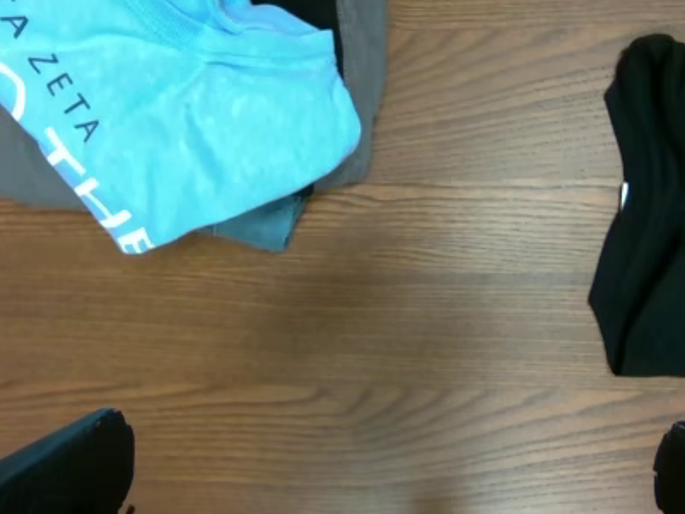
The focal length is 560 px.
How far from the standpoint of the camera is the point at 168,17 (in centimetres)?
33.5

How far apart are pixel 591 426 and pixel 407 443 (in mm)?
145

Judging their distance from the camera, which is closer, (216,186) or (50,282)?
(216,186)

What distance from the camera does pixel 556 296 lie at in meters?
0.42

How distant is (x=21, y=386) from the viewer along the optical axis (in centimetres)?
50.5

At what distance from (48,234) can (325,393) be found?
0.27 m

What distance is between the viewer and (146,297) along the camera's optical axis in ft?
1.58

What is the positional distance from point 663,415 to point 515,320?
13.5 cm

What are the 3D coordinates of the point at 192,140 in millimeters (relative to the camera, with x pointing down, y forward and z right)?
(-68, 331, -86)

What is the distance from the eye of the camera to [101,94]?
0.33m

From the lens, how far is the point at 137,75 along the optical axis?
1.105 ft

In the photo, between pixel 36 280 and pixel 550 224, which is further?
pixel 36 280

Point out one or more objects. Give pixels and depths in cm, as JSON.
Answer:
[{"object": "small white label", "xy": [624, 195], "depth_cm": 40.5}, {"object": "light blue shirt", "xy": [173, 108], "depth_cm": 33.2}]

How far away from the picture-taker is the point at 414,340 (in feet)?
1.44

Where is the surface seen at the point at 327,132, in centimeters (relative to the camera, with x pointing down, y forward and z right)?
(-7.4, 33.2, -0.8)

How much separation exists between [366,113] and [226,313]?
20.1 centimetres

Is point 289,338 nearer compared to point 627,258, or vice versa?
point 627,258

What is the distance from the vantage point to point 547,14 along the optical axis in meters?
0.41
